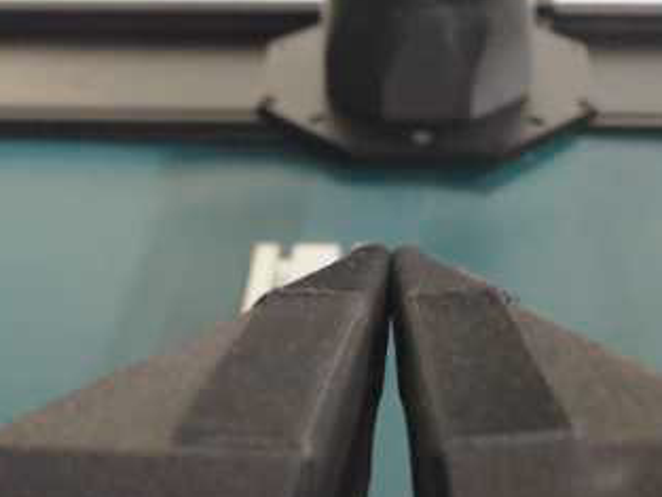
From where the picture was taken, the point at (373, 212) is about 0.74 m away.
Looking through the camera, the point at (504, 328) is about 0.12 m away.
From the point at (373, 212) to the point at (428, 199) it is 0.03 m.
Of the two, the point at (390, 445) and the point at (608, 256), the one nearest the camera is the point at (390, 445).
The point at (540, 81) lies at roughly 0.84 m from the camera.
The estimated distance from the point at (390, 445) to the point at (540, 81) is 0.34 m.
